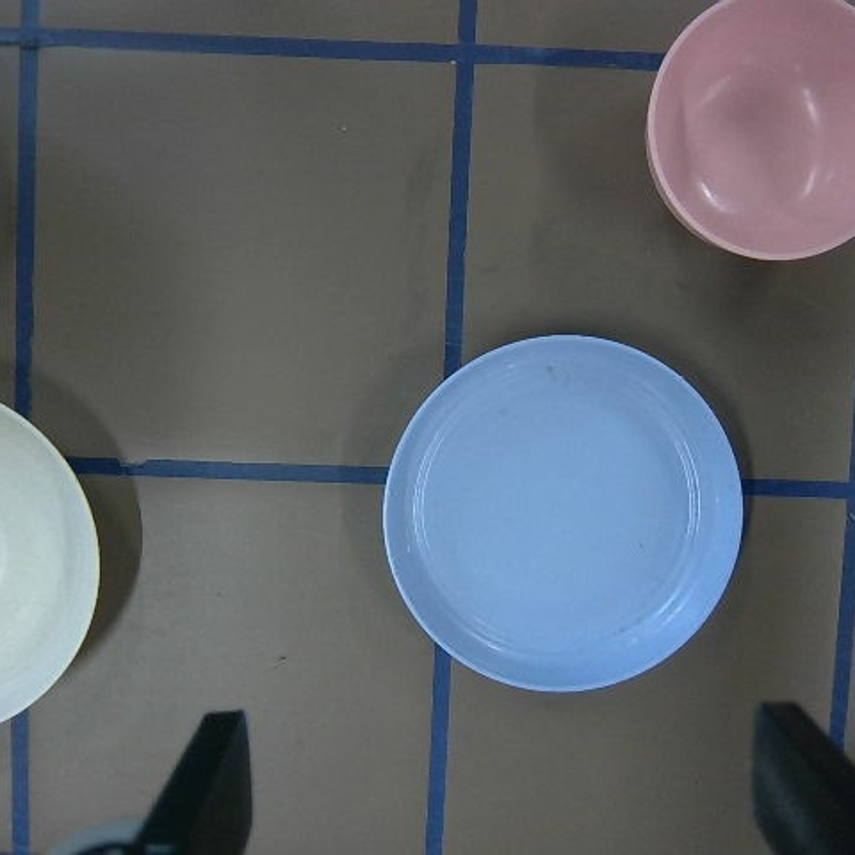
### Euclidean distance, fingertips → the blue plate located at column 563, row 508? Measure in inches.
12.8 inches

